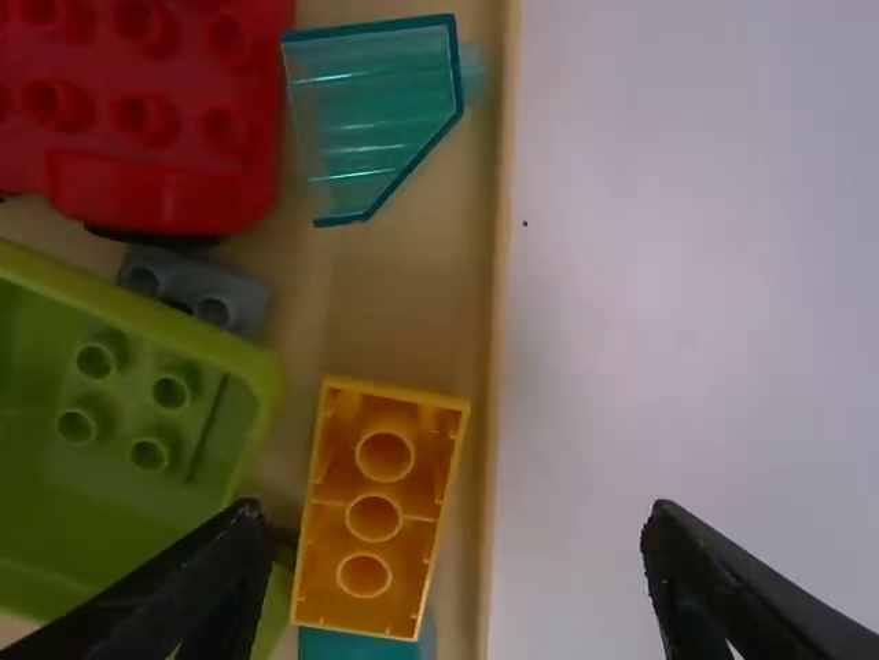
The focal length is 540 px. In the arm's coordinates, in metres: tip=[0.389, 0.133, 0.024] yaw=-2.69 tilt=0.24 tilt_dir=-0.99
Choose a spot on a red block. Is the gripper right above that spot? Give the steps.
Red block: pixel (153, 124)
Going straight down, the gripper lands at: (457, 466)
Offset right in the picture ≈ -0.054 m
Offset up in the picture ≈ 0.070 m
Picture right, in the arm's axes = (cos(yaw), sin(yaw)) = (cos(-2.69), sin(-2.69)) = (-0.900, -0.436)
Picture up, in the arm's axes = (-sin(yaw), cos(yaw)) = (0.436, -0.900)
Move = offset right × picture right + offset up × picture up = -0.054 × (-0.900, -0.436) + 0.070 × (0.436, -0.900) = (0.079, -0.039) m
Target = tip + move = (0.389, 0.133) + (0.079, -0.039) = (0.468, 0.094) m
Distance to move = √(0.079² + (-0.039)²) = 0.088 m
Lined up (within 0.02 m)? 0.088 ≥ 0.02, so no
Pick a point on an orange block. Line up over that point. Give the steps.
Orange block: pixel (374, 510)
Going straight down, the gripper lands at: (457, 466)
Offset right in the picture ≈ -0.020 m
Offset up in the picture ≈ -0.013 m
Picture right, in the arm's axes = (cos(yaw), sin(yaw)) = (cos(-2.69), sin(-2.69)) = (-0.900, -0.436)
Picture up, in the arm's axes = (-sin(yaw), cos(yaw)) = (0.436, -0.900)
Move = offset right × picture right + offset up × picture up = -0.020 × (-0.900, -0.436) + (-0.013) × (0.436, -0.900) = (0.012, 0.020) m
Target = tip + move = (0.389, 0.133) + (0.012, 0.020) = (0.401, 0.153) m
Distance to move = √(0.012² + 0.020²) = 0.023 m
Lined up before moving (within 0.02 m)? 0.023 ≥ 0.02, so no
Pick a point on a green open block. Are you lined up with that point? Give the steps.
Green open block: pixel (83, 440)
Going straight down, the gripper lands at: (457, 466)
Offset right in the picture ≈ -0.085 m
Offset up in the picture ≈ 0.005 m
Picture right, in the arm's axes = (cos(yaw), sin(yaw)) = (cos(-2.69), sin(-2.69)) = (-0.900, -0.436)
Picture up, in the arm's axes = (-sin(yaw), cos(yaw)) = (0.436, -0.900)
Move = offset right × picture right + offset up × picture up = -0.085 × (-0.900, -0.436) + 0.005 × (0.436, -0.900) = (0.079, 0.033) m
Target = tip + move = (0.389, 0.133) + (0.079, 0.033) = (0.468, 0.166) m
Distance to move = √(0.079² + 0.033²) = 0.086 m
Lined up (within 0.02 m)? 0.086 ≥ 0.02, so no
